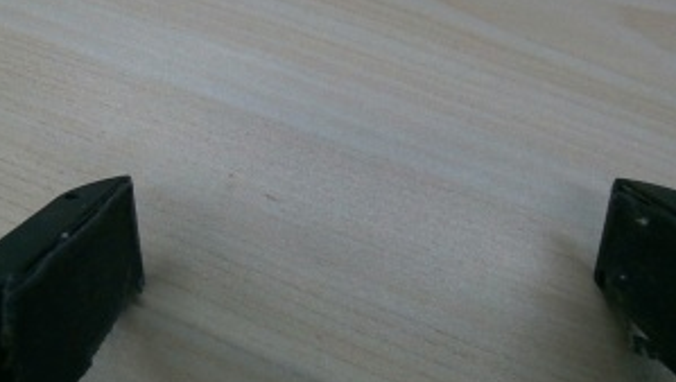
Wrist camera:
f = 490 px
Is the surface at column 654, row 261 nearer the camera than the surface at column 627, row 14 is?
yes
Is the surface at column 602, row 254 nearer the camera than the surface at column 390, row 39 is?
yes
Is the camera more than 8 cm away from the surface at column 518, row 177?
yes
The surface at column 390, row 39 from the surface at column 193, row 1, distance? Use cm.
5.5 cm
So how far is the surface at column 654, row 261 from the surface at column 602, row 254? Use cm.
2.0 cm
